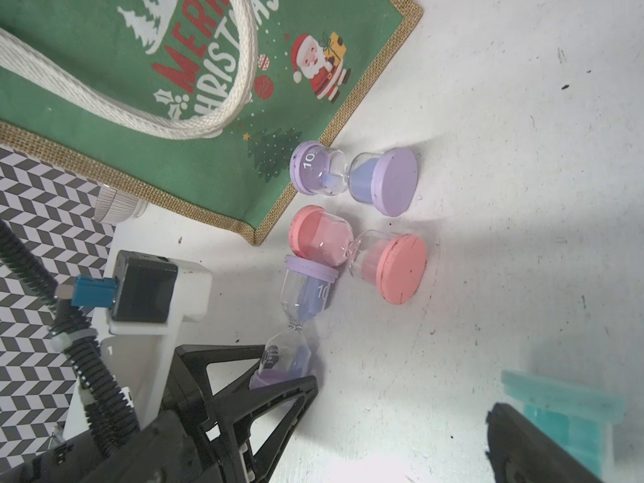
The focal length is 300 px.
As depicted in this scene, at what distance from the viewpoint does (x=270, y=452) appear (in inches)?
7.62

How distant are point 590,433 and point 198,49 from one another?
0.916ft

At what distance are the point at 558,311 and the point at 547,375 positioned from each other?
3.1 centimetres

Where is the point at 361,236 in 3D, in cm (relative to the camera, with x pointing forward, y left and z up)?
(22.9, -3.0, 0.3)

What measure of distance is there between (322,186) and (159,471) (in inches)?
9.07

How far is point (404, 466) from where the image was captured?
0.179 m

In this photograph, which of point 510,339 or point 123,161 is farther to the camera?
point 123,161

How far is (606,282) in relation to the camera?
15.4 centimetres

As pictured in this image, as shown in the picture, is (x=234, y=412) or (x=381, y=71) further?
(x=381, y=71)

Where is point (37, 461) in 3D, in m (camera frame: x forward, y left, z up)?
(0.137, 0.138, -0.099)

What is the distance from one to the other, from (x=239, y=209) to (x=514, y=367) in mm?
256

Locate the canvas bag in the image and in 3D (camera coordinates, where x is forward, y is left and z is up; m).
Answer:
[93, 64], at (0.176, 0.135, 0.097)

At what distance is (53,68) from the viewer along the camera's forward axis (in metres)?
0.161

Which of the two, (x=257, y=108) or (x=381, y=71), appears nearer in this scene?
(x=257, y=108)

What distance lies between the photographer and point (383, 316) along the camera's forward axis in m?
0.217

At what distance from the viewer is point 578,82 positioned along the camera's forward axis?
0.190 meters

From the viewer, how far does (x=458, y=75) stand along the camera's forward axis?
24.1 cm

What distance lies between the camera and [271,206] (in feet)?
1.073
